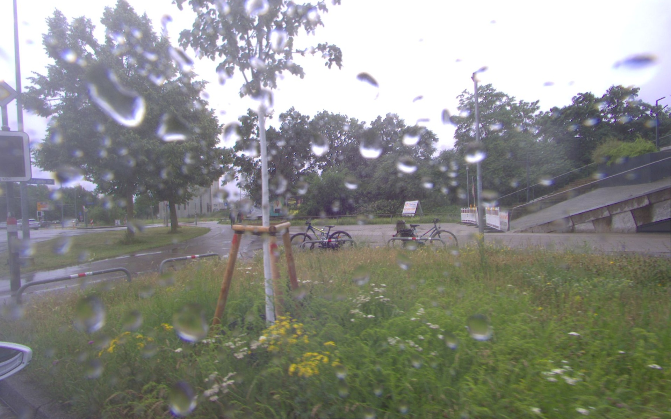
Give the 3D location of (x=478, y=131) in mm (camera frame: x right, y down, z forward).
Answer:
(3480, -1975, 8363)

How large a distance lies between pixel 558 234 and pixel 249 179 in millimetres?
41054

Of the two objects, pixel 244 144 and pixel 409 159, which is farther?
pixel 244 144

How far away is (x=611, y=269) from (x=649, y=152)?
13.1 metres

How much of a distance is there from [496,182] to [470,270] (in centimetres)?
3626

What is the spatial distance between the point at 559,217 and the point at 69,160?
72.6 ft

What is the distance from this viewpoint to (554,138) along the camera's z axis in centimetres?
3581

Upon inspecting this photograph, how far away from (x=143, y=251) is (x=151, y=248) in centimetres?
128

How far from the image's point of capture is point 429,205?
39.0 meters

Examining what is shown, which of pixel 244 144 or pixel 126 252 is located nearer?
pixel 126 252

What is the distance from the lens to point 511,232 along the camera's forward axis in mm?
15283

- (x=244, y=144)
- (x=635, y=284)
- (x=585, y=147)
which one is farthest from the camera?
(x=244, y=144)

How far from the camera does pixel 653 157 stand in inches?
562

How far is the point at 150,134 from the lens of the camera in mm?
16650

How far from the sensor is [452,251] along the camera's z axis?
8.59 metres

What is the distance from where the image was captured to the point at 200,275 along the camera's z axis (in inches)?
259

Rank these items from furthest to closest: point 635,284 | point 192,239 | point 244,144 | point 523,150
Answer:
point 244,144 > point 523,150 > point 192,239 > point 635,284

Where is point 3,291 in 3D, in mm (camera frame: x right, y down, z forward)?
(-6873, 1504, 7092)

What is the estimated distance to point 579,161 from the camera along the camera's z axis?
3500 cm

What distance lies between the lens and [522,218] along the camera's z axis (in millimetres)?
18502

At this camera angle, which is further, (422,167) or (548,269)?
(422,167)

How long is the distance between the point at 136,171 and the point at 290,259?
1785cm

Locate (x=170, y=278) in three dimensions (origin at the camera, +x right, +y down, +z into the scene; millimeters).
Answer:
(-3060, 1108, 6342)
